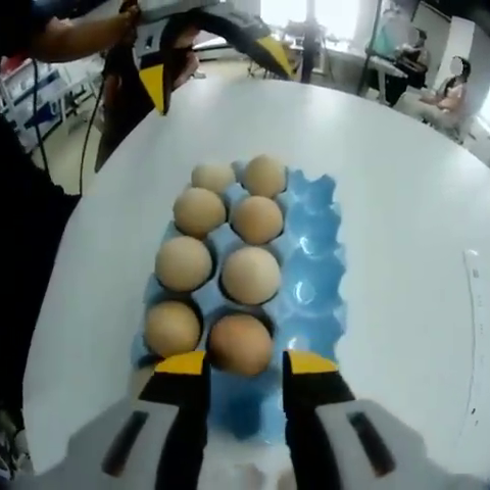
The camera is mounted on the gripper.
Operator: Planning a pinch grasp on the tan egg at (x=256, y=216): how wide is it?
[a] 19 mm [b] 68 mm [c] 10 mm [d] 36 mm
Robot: [d] 36 mm
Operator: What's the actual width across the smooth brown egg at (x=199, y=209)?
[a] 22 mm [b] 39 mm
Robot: [b] 39 mm
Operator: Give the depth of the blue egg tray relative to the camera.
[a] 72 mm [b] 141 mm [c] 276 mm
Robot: [b] 141 mm
